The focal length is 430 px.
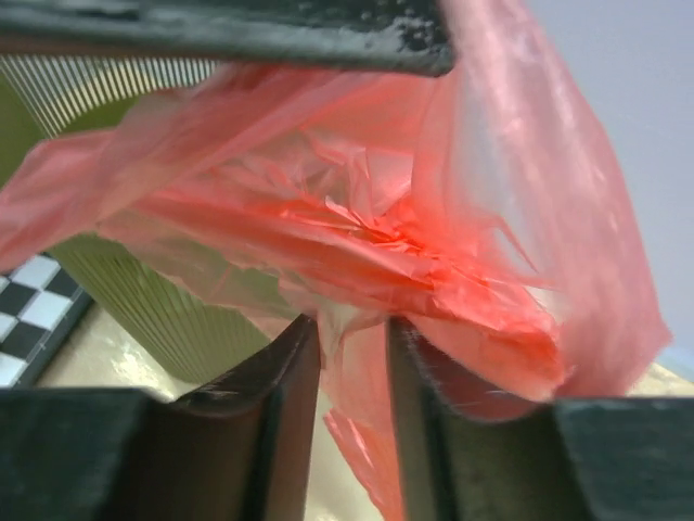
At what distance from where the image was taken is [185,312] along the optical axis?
0.28 meters

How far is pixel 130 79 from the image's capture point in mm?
359

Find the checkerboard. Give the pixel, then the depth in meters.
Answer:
[33,315], 0.431 meters

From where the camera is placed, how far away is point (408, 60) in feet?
0.18

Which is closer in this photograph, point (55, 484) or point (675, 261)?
point (55, 484)

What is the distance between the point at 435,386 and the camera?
0.263 feet

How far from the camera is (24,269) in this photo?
1.492 ft

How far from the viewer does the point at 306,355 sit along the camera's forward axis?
108mm

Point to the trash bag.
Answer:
[434, 251]

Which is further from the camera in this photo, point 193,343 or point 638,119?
point 638,119

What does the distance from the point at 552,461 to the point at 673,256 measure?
563 millimetres

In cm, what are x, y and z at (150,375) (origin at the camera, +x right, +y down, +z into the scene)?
(-21.3, 11.2, 43.9)

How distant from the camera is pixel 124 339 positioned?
454 mm

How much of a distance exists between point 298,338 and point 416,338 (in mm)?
31

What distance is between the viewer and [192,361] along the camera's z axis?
37.5 cm

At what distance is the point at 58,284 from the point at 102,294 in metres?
0.26

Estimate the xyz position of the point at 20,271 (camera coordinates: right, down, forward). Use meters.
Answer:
(-0.361, 0.005, 0.454)

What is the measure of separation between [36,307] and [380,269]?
45.5 cm

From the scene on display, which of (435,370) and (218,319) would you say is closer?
(435,370)
